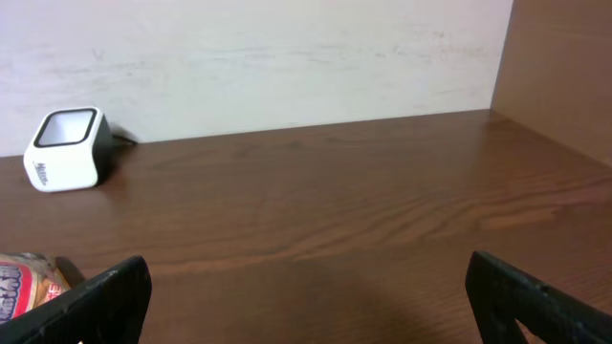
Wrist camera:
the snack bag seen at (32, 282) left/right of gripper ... left
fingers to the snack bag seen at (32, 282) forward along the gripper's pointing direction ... 0.114 meters
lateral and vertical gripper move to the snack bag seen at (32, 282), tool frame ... left 0.218 meters / down 0.113 meters
